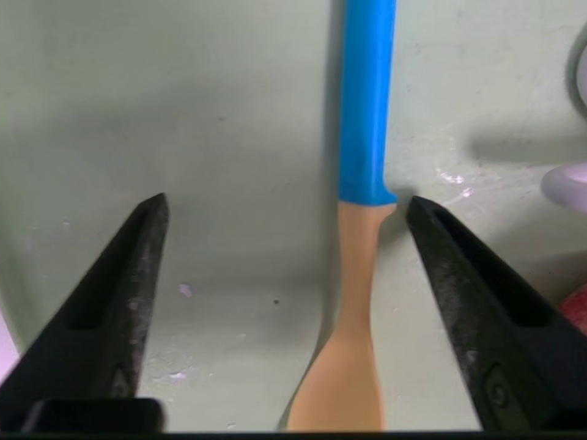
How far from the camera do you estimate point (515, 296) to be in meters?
0.088

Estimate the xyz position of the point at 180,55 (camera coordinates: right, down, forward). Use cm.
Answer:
(-3.3, -4.8, 11.2)

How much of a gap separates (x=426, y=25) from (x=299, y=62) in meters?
0.037

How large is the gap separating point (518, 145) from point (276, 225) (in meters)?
0.078

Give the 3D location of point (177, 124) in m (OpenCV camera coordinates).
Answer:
(-0.036, -0.029, 0.118)

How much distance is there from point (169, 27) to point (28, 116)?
52 mm

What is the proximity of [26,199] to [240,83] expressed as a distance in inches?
3.14

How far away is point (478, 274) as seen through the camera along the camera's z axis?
91 millimetres

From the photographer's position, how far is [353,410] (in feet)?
0.467

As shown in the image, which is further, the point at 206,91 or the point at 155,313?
the point at 155,313

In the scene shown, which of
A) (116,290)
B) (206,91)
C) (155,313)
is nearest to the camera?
(116,290)

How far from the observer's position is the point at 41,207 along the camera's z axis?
12.2cm

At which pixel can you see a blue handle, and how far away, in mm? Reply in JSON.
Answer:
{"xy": [365, 109], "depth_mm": 113}

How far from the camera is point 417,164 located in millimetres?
126

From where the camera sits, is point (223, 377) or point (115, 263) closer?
point (115, 263)

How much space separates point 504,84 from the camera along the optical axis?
0.397ft

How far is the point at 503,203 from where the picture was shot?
0.132m

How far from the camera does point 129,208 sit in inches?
4.90
